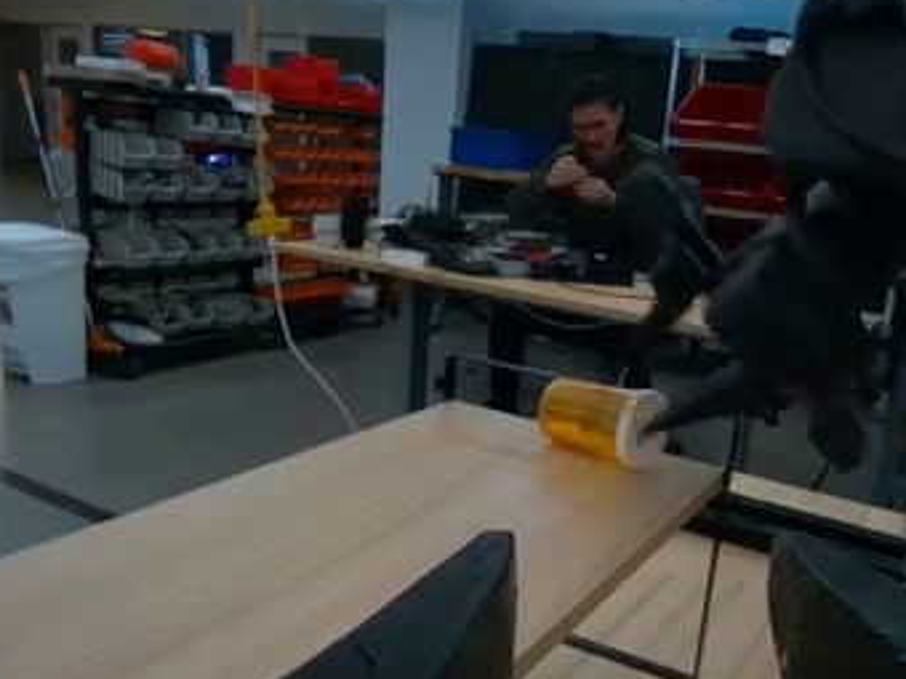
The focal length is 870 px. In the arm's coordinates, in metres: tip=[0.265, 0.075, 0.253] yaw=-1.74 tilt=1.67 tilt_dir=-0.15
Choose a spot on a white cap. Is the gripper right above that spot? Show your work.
White cap: pixel (640, 430)
Spot straight below the gripper: below the image
Error right in the image ≈ 0.032 m
Error up in the image ≈ 0.378 m
Image right, in the arm's axes = (cos(yaw), sin(yaw)) = (cos(-1.74), sin(-1.74)) = (-0.168, -0.986)
Image up, in the arm's axes = (-sin(yaw), cos(yaw)) = (0.986, -0.168)
Move = error right × image right + error up × image up = 0.032 × (-0.168, -0.986) + 0.378 × (0.986, -0.168) = (0.367, -0.095) m
Target = tip + move = (0.265, 0.075) + (0.367, -0.095) = (0.632, -0.020) m
Distance to move = √(0.367² + (-0.095)²) = 0.379 m
Lined up (within 0.02 m)? 0.379 ≥ 0.02, so no
